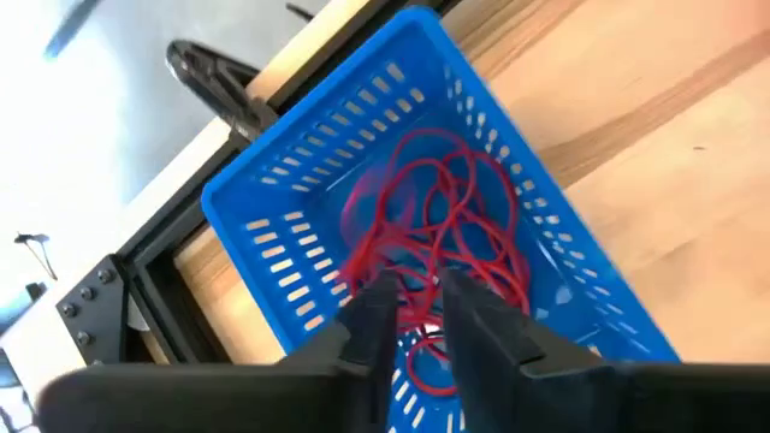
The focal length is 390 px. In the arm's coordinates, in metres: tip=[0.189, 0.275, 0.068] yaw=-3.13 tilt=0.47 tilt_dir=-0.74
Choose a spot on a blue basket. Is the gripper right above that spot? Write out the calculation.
Blue basket: at (404, 85)
Going straight down, the gripper lands at: (464, 257)
Gap right in the image ≈ -0.020 m
Gap up in the image ≈ 0.070 m
Image right, in the arm's axes = (cos(yaw), sin(yaw)) = (cos(-3.13), sin(-3.13)) = (-1.000, -0.012)
Image up, in the arm's axes = (-sin(yaw), cos(yaw)) = (0.012, -1.000)
Move = gap right * image right + gap up * image up = -0.020 * (-1.000, -0.012) + 0.070 * (0.012, -1.000) = (0.021, -0.070) m
Target = tip + move = (0.189, 0.275) + (0.021, -0.070) = (0.210, 0.205) m
Length of the move = sqrt(0.021^2 + (-0.070)^2) = 0.073 m
Lined up (within 0.02 m)? 0.073 >= 0.02, so no
